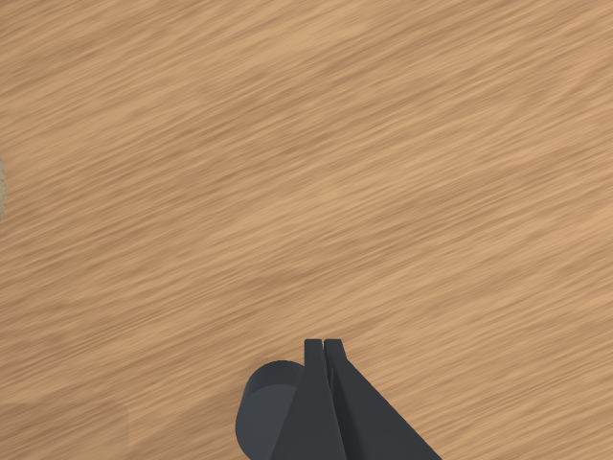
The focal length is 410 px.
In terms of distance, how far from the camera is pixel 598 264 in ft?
0.656

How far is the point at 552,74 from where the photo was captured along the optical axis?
0.628ft

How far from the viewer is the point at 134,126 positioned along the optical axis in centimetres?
19.1

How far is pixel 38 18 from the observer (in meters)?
0.186

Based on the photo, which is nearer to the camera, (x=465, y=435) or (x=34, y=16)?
(x=34, y=16)

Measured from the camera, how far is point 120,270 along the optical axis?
19.7 centimetres

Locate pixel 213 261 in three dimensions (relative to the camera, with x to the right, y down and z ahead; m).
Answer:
(-0.045, 0.015, 0.197)

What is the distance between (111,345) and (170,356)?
29 millimetres

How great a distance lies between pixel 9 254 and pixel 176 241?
80 millimetres

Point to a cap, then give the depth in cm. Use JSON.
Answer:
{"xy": [265, 407], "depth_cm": 17.7}

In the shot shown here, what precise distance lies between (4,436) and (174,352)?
0.096m

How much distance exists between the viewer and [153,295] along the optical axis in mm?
198

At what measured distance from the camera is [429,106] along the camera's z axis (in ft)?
0.630

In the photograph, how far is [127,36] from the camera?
187 mm

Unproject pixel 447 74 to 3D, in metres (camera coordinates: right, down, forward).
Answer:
(0.066, -0.073, 0.191)

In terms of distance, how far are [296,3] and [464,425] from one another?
0.221 m
